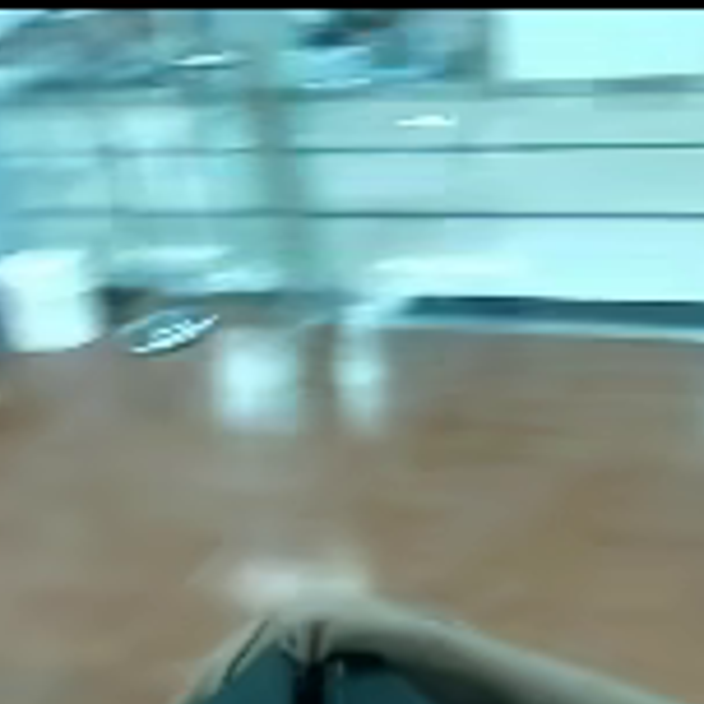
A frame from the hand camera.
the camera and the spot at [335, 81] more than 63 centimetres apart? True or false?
True.

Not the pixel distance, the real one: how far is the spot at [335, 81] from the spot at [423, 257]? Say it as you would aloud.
Twenty-five centimetres.

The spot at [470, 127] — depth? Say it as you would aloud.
One hundred thirty centimetres.

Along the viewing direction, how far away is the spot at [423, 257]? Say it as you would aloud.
One hundred forty-one centimetres.

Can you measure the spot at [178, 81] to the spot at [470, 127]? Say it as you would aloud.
Thirty-eight centimetres.

